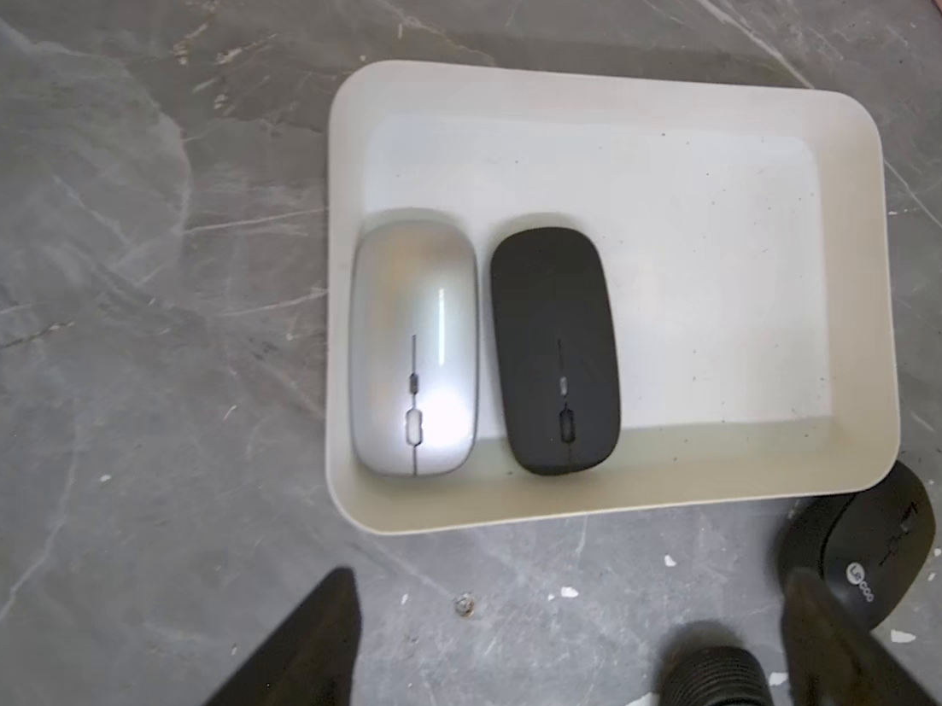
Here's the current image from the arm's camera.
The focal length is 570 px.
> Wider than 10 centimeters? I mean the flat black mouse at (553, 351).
no
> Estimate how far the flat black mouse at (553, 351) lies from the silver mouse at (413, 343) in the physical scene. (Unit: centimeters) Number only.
6.4
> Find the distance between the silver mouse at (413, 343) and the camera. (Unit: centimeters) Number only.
25.2
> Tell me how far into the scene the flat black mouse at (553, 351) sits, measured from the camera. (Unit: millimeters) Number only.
268
